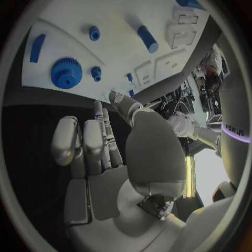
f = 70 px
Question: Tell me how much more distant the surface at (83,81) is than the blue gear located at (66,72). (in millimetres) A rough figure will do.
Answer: 58

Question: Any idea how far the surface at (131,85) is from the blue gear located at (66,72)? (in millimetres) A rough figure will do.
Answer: 218

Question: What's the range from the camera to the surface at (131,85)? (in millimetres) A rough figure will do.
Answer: 253

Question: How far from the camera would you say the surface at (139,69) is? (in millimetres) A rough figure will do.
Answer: 171

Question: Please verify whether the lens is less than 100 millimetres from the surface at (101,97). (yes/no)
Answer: no

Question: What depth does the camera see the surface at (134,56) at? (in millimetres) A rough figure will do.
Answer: 127

